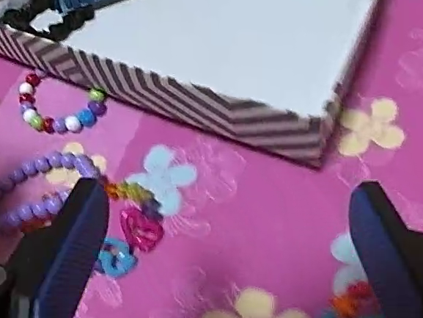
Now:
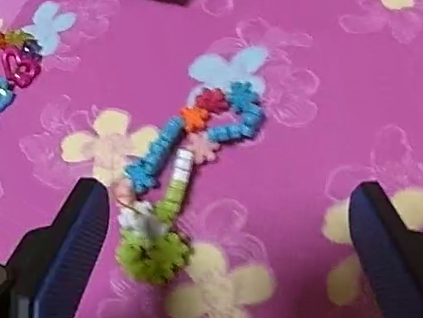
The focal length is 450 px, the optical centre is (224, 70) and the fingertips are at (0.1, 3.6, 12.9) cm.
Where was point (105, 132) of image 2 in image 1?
[249, 314]
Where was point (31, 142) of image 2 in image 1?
[163, 317]
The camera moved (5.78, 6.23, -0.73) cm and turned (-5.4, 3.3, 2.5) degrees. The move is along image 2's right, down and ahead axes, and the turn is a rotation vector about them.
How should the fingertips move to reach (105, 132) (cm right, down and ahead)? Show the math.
Same point in image 1: (249, 314)
Lens distortion: too large to triangulate
Depth by eye ≈ 19.4 cm
Right of the camera ≈ -5.3 cm
Down from the camera ≈ 2.7 cm
From the fingertips = (right, down, depth) − fingertips = (-5.3, 2.7, 19.4) − (0.1, 3.6, 12.9) = (-5.4, -0.9, 6.5) cm
Between the fingers? no
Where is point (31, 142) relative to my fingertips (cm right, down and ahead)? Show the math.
Same point in image 1: (163, 317)
Lens distortion: too large to triangulate
Depth by eye ≈ 19.7 cm
Right of the camera ≈ -9.1 cm
Down from the camera ≈ 3.4 cm
From the fingertips = (right, down, depth) − fingertips = (-9.1, 3.4, 19.7) − (0.1, 3.6, 12.9) = (-9.2, -0.2, 6.8) cm
Between the fingers? no
